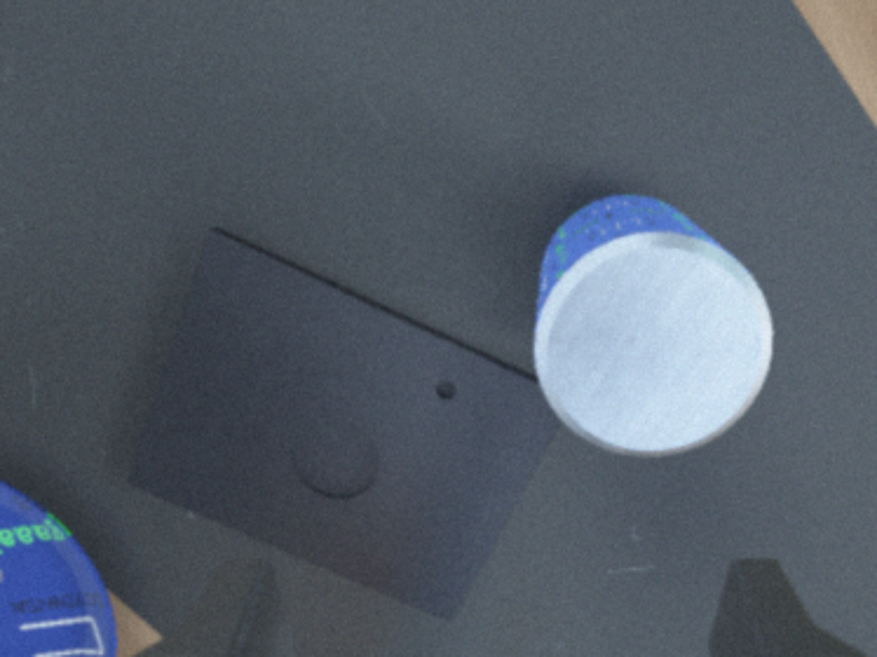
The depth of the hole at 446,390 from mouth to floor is 0.2 in.
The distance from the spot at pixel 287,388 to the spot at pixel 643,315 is 7.6 in.
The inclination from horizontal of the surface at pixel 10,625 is 0 degrees.
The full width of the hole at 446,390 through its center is 0.4 in.
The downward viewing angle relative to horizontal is 72 degrees.
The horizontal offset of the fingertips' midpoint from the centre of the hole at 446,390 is 2.5 in.
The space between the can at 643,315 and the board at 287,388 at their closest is 0.9 in.
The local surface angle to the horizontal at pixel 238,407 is 0 degrees.
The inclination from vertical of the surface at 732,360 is 90 degrees.
